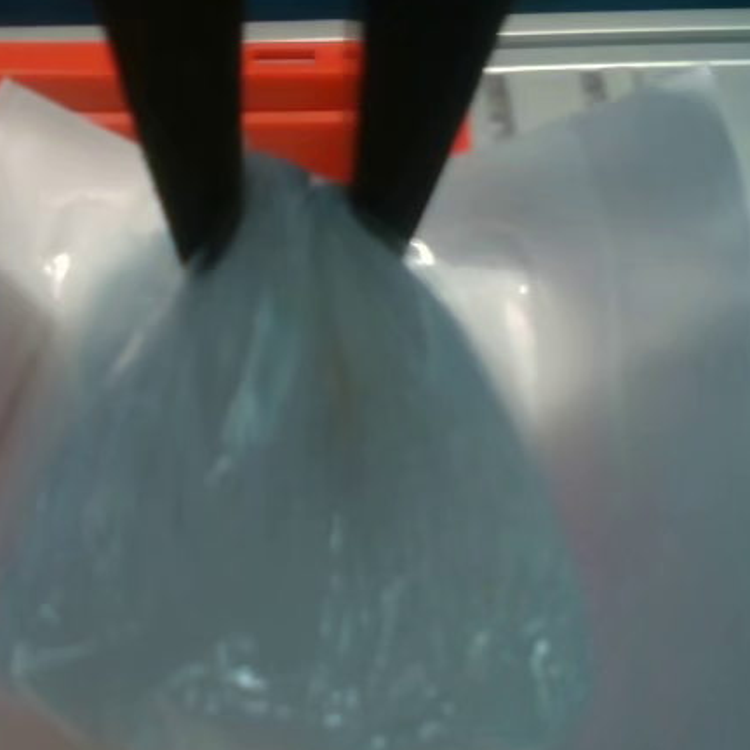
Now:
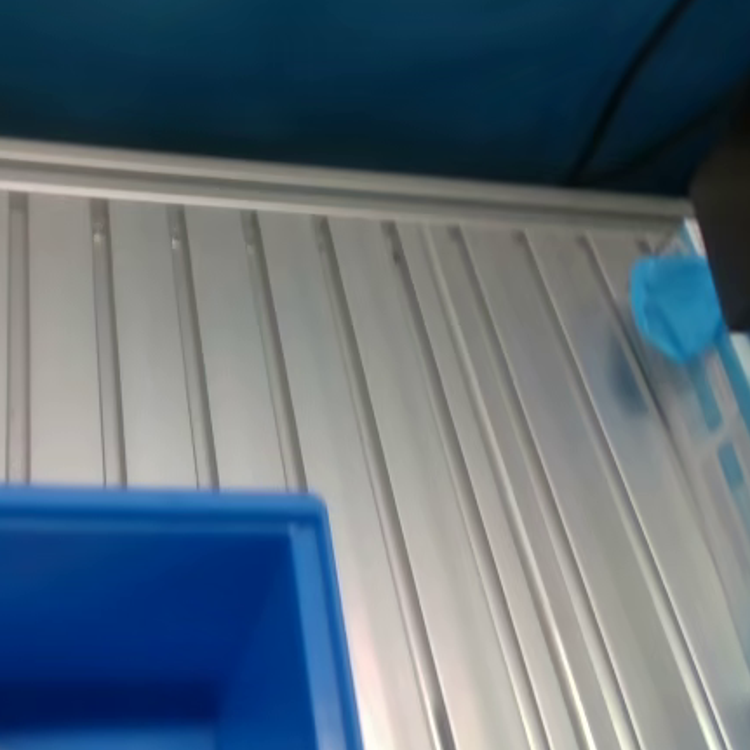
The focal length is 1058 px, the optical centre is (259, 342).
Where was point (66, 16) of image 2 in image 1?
out of view
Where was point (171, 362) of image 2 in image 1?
out of view
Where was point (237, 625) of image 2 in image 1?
out of view
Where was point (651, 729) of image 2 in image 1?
out of view
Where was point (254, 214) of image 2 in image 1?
out of view
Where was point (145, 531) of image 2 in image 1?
out of view
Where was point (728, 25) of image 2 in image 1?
out of view
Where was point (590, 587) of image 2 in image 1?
out of view
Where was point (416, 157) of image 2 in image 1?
out of view
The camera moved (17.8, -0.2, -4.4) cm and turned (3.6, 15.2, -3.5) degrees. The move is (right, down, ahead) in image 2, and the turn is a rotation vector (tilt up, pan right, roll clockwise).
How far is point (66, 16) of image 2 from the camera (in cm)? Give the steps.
Match in image 1: out of view, so can't triangulate
Depth by eye ≈ 58.1 cm
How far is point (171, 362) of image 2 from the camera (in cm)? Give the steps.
Match in image 1: out of view, so can't triangulate
Depth by eye ≈ 49.1 cm
